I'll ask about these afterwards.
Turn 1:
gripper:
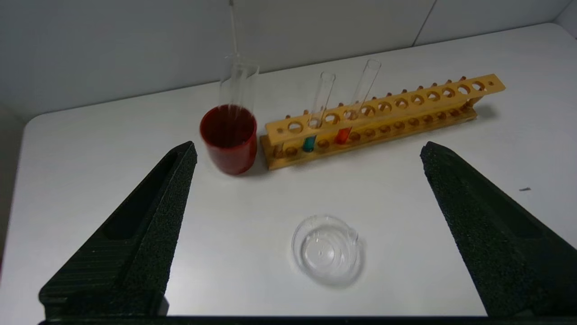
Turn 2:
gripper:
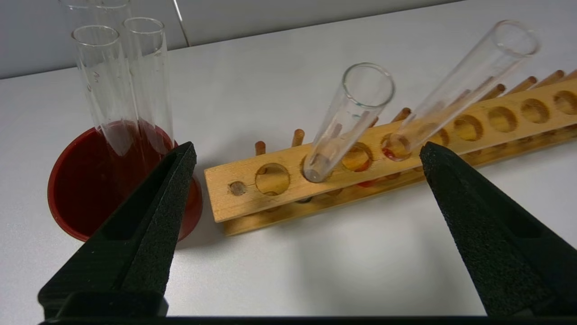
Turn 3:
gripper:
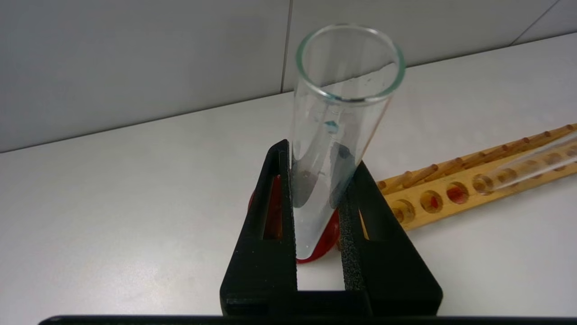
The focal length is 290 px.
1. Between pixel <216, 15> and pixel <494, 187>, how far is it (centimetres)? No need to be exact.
It comes to 30 cm.
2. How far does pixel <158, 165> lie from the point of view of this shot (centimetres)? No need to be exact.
It's 35 cm away.
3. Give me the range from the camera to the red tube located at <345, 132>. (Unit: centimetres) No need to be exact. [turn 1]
About 48 cm.
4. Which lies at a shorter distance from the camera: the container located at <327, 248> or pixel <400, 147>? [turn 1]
Going with the container located at <327, 248>.
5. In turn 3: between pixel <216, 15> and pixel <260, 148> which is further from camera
I think pixel <260, 148>.
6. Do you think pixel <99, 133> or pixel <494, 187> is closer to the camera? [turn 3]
Closer: pixel <494, 187>
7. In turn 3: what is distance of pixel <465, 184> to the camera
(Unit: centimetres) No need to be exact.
27 cm.
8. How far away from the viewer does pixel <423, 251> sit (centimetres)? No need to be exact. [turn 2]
Its depth is about 26 cm.
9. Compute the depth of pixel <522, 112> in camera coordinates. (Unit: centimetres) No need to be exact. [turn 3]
Pixel <522, 112> sits about 42 cm away.
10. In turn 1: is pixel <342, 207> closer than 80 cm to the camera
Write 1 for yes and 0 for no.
1
